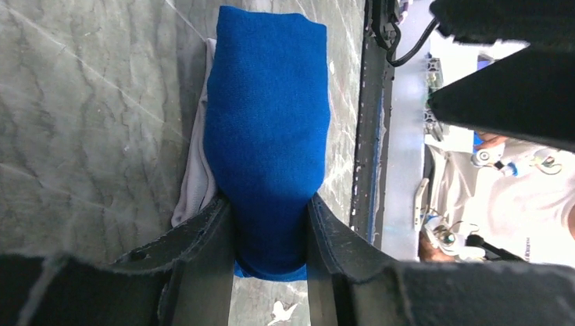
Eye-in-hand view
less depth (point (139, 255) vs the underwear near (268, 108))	point (139, 255)
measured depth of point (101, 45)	98 mm
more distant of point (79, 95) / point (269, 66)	point (269, 66)
